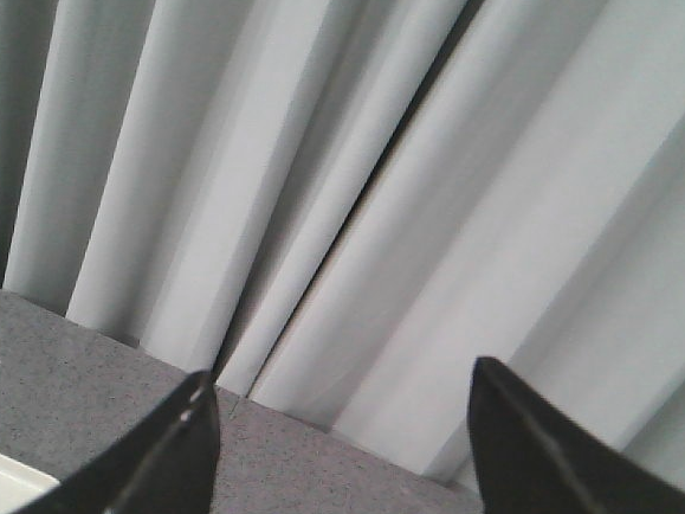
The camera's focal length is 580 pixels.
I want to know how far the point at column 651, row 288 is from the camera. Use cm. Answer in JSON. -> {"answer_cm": 59.9}
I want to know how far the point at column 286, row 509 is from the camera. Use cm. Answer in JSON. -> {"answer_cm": 59.9}
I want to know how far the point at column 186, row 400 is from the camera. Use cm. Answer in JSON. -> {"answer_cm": 9.7}
